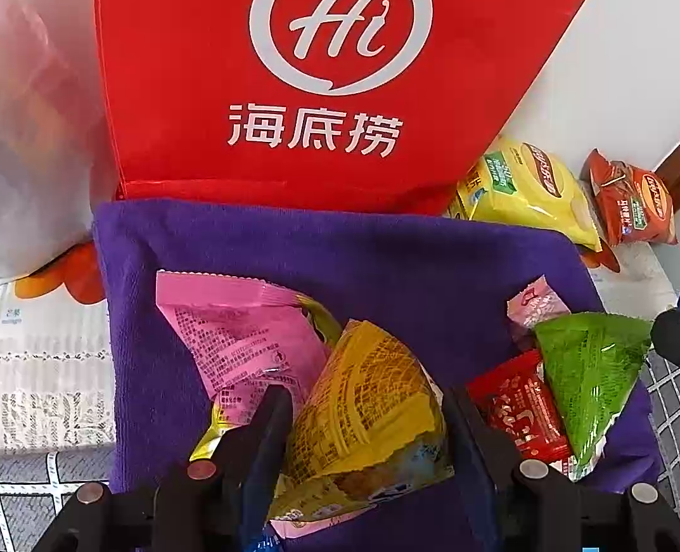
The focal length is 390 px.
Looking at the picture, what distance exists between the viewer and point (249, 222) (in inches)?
8.82

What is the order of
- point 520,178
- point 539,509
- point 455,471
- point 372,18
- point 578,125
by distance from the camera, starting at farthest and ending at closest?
point 578,125, point 520,178, point 372,18, point 455,471, point 539,509

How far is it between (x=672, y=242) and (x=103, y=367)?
678 millimetres

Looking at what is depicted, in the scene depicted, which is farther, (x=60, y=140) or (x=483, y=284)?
(x=483, y=284)

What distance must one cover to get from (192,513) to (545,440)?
188mm

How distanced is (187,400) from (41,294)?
0.14 metres

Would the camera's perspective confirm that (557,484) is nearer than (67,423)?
Yes

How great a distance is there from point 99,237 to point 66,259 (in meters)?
0.06

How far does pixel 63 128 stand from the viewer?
0.558 ft

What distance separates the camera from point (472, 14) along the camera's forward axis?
14.8cm

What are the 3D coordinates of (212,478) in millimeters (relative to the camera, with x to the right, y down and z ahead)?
(-28, 42, 72)

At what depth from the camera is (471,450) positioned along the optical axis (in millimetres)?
82

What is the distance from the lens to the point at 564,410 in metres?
0.17

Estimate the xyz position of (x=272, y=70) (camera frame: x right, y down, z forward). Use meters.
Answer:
(-0.033, -0.099, 0.167)

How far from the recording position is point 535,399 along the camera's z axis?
0.618 feet

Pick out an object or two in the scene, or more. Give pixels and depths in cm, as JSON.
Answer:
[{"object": "small pink sachet", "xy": [538, 303], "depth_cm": 24.0}, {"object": "green packet", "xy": [589, 369], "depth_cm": 17.1}, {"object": "yellow chip bag", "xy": [532, 192], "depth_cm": 30.9}, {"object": "orange chip bag", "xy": [634, 201], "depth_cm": 37.6}, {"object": "purple towel", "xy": [374, 262], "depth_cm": 25.5}, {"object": "yellow snack packet", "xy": [367, 414], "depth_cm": 9.6}]

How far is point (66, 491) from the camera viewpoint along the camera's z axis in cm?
13.6

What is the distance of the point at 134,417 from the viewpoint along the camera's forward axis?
0.483ft
